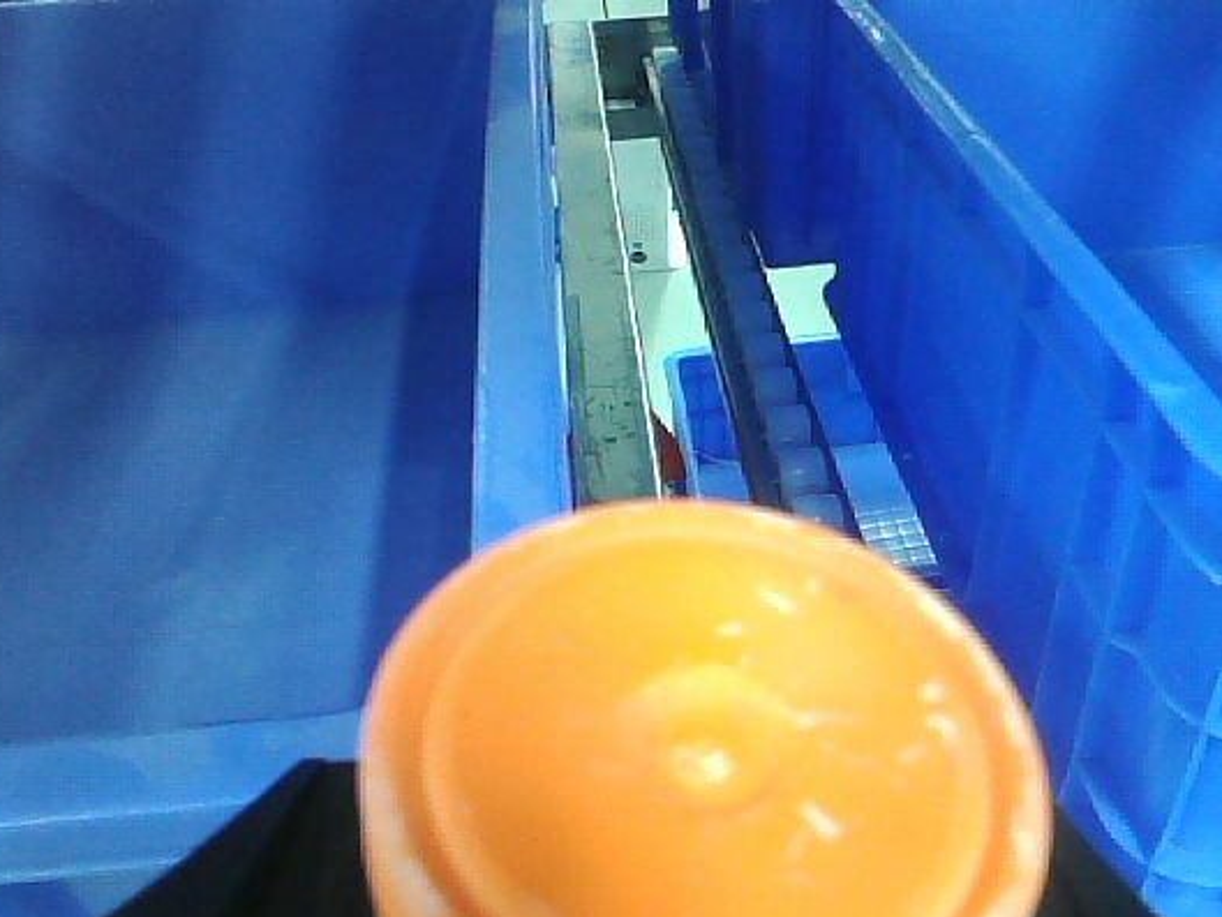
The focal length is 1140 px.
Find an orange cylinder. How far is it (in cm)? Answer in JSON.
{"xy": [705, 763], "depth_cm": 7.8}
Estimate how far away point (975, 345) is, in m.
0.402
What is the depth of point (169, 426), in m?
0.556
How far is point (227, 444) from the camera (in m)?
0.540
